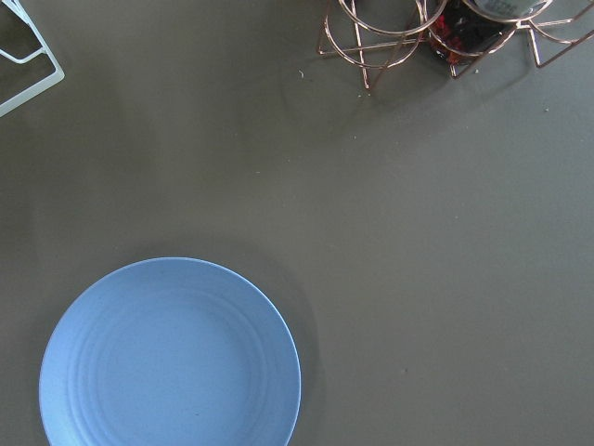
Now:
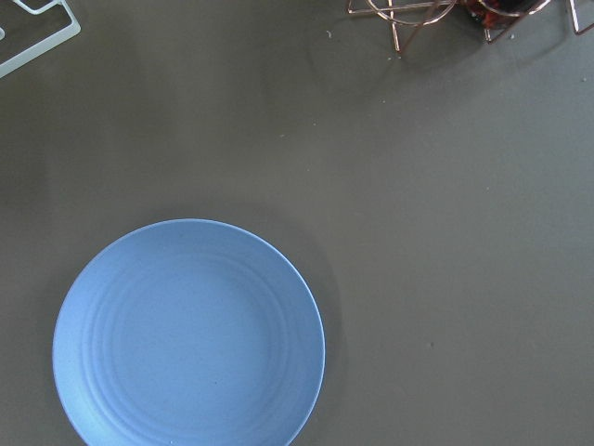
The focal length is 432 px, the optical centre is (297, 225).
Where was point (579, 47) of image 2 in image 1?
[541, 79]
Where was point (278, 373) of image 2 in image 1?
[259, 403]
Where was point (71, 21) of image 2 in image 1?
[56, 69]
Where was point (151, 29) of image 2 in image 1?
[131, 74]
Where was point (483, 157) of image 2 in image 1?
[452, 187]
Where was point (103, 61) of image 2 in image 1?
[85, 107]
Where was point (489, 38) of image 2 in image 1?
[454, 74]
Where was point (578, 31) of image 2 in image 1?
[540, 64]
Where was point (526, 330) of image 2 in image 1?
[500, 354]
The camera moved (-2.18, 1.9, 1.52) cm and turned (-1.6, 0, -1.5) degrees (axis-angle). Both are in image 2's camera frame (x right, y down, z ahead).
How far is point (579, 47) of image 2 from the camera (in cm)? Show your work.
Match in image 1: (541, 79)
Lens distortion: small
Without the rotation = (541, 79) rotated by (1.6, 0, 1.5) degrees = (547, 72)
Disparity in x = 547 - 579 = -32 px
Pixels from centre = 547 - 297 = 250 px
Depth = (focal length * move right - pixels from centre * move ahead) / disparity = (432 * (-2.18) - 250 * 1.52) / (-32) = (-941.76 - 380) / (-32) = -1321.76 / (-32) = 41.3 cm
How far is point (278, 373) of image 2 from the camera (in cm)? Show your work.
Match in image 1: (259, 403)
Lens distortion: small
Without the rotation = (259, 403) rotated by (1.6, 0, 1.5) degrees = (255, 388)
Disparity in x = 255 - 278 = -23 px
Pixels from centre = 255 - 297 = -42 px
Depth = (focal length * move right - pixels from centre * move ahead) / disparity = (432 * (-2.18) - (-42) * 1.52) / (-23) = (-941.76 - (-63.84)) / (-23) = -877.92 / (-23) = 38.2 cm
